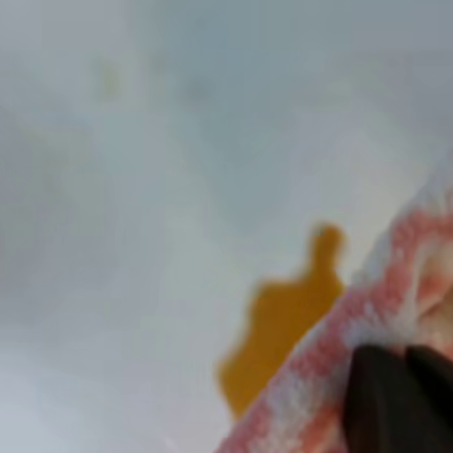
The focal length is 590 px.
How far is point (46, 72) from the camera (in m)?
0.333
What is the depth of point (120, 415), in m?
0.300
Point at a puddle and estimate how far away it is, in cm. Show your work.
Location: (282, 327)
Opposite edges: (220, 386), (345, 237)
Size in pixels = sqrt((345 - 220)^2 + (386 - 237)^2) = 194 px
Physical size: about 9.1 cm
Depth = focal length * physical size / size in pixels = 590 * 9.1 / 194 = 27.7 cm
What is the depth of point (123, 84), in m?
0.317
